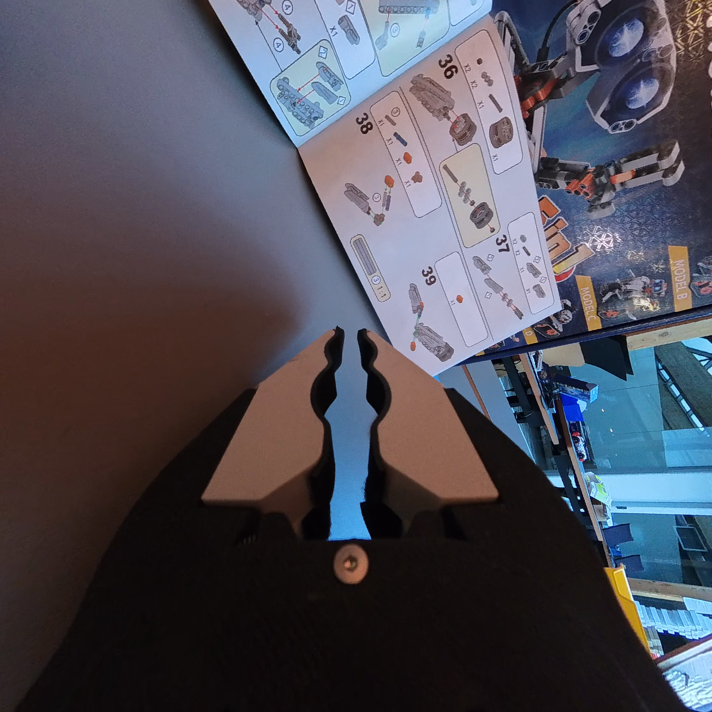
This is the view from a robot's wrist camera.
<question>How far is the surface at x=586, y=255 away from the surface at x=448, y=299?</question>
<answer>3.7 in</answer>
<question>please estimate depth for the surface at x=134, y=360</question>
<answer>3.5 in</answer>
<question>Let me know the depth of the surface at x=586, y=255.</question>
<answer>7.9 in</answer>
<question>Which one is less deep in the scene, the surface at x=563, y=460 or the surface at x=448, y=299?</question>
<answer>The surface at x=448, y=299</answer>
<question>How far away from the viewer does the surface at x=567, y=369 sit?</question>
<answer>176.5 in</answer>
